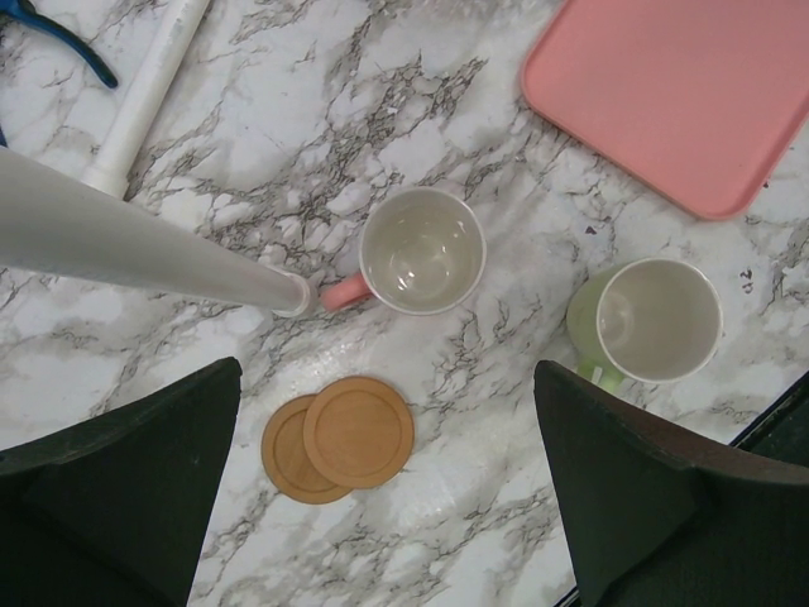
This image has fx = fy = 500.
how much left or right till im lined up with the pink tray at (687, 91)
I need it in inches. right 10 inches
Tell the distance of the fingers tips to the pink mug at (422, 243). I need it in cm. 27 centimeters
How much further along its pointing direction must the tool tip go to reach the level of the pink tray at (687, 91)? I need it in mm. 327 millimeters
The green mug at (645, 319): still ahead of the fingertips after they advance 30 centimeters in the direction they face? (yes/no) no
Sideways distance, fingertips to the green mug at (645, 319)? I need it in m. right 0.19 meters
